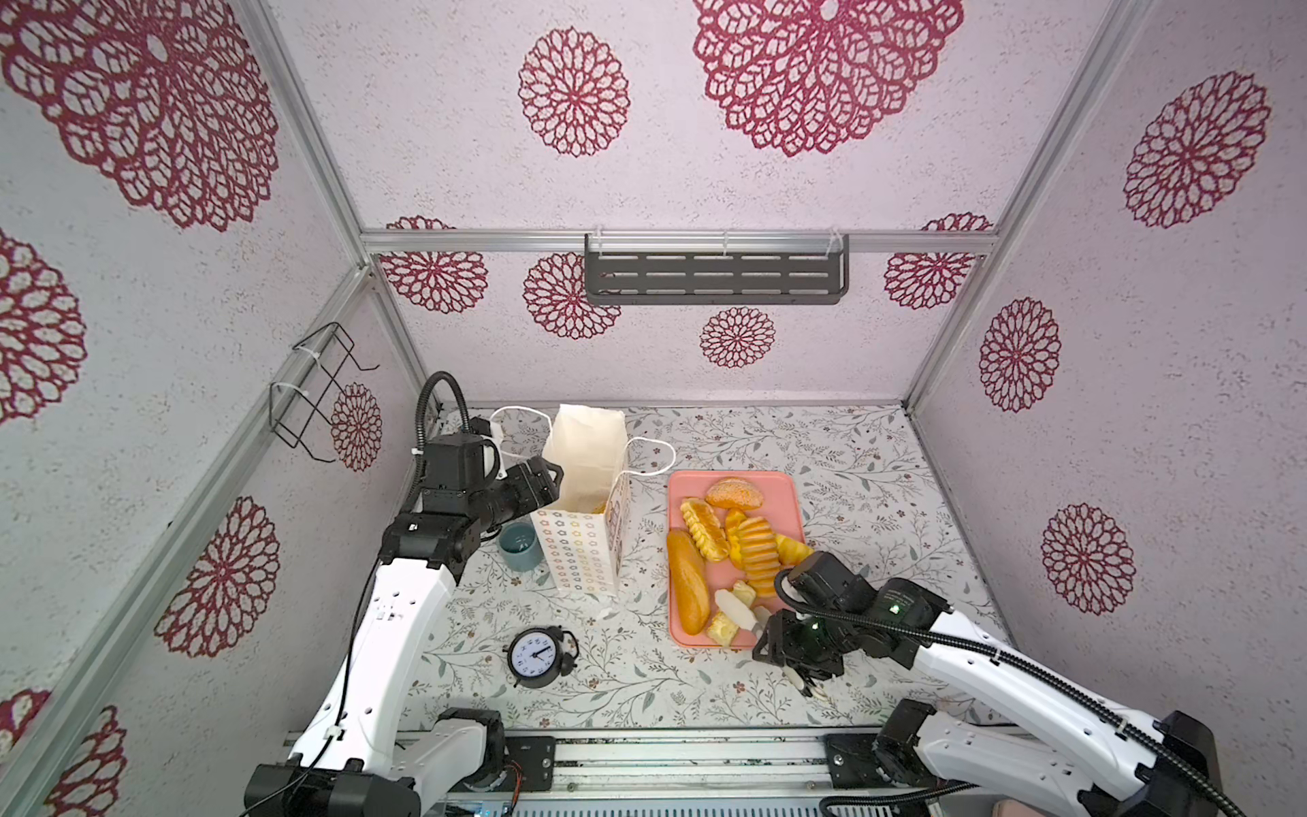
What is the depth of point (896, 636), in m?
0.524
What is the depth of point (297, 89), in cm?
76.1
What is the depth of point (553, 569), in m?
0.867
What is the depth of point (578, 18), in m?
0.714
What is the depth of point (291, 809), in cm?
40.5
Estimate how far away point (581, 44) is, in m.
0.736
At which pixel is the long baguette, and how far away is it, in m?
(691, 573), 0.898 m
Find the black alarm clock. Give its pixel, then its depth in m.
(539, 657), 0.832 m
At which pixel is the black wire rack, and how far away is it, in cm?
(297, 412), 76.9 cm
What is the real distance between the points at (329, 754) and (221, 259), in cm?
63.9
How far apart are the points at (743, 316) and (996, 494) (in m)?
0.625
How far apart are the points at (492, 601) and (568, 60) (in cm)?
88.4
